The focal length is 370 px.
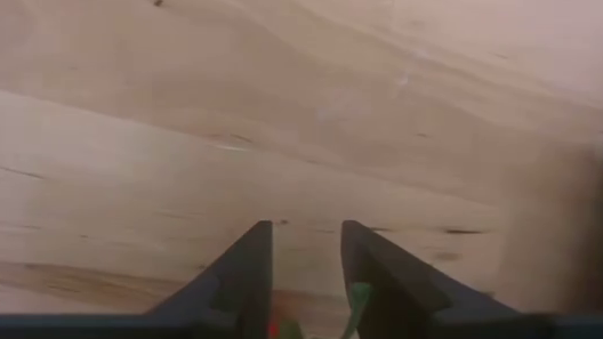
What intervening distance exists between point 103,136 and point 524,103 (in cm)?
14.6

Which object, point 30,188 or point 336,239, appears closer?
point 30,188

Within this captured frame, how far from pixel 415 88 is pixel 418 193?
36mm

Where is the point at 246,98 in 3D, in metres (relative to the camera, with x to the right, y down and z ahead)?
(-0.017, -0.022, 0.114)

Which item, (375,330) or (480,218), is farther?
(480,218)

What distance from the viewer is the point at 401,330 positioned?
2.73 inches

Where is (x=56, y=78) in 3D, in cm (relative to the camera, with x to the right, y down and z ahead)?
(-6.9, -2.6, 9.9)

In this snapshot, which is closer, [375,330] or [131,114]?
[375,330]

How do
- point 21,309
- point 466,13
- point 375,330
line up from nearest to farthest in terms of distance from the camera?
1. point 375,330
2. point 21,309
3. point 466,13

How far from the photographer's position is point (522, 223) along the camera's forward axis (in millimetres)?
146

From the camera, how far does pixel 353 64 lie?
0.123 m

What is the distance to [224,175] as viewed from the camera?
0.114 m

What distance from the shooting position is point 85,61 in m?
0.101

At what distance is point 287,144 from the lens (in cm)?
11.9

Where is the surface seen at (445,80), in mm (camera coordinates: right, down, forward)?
(50, -31, 132)

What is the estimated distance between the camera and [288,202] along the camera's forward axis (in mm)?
121

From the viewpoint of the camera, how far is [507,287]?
146mm

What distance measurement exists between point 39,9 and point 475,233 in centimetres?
15.9

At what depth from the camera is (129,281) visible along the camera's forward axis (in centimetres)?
10.9

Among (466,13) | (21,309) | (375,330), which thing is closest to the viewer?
(375,330)

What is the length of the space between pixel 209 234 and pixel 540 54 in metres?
0.136

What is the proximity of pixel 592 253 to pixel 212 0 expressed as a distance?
0.173m

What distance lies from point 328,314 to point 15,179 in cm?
10.5
